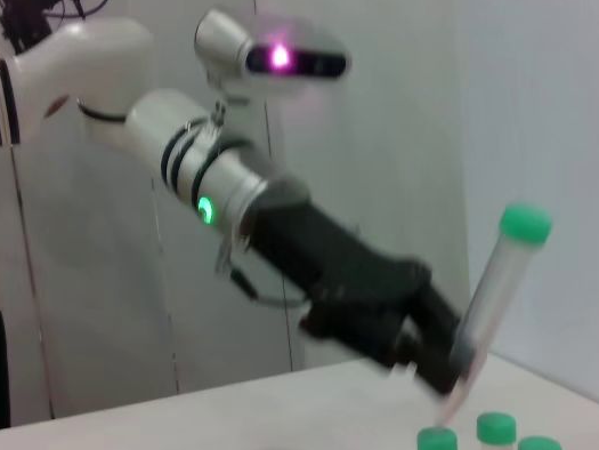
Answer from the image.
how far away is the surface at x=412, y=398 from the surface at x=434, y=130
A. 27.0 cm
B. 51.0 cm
B.

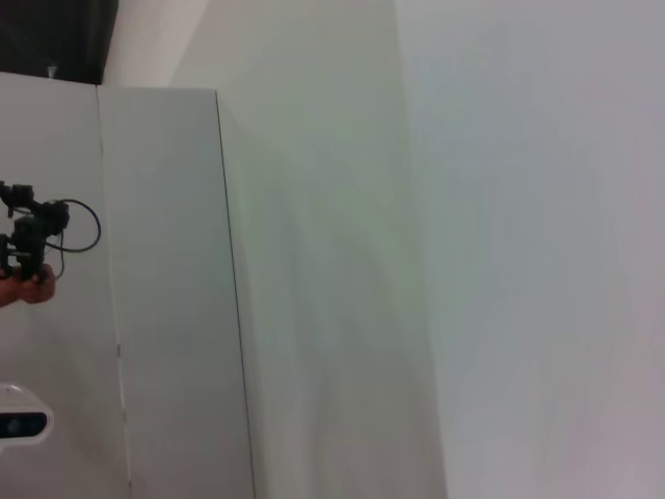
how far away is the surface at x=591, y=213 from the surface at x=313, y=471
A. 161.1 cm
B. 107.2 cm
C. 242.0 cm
B.

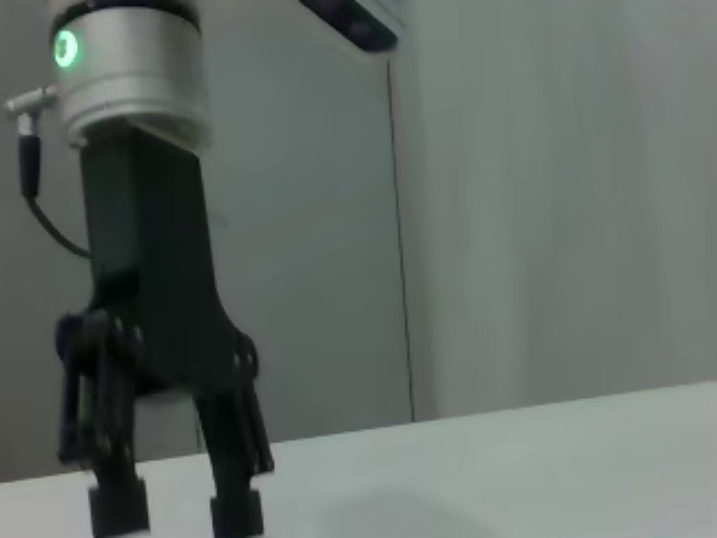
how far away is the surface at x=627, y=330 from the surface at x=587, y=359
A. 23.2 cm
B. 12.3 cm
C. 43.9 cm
B.

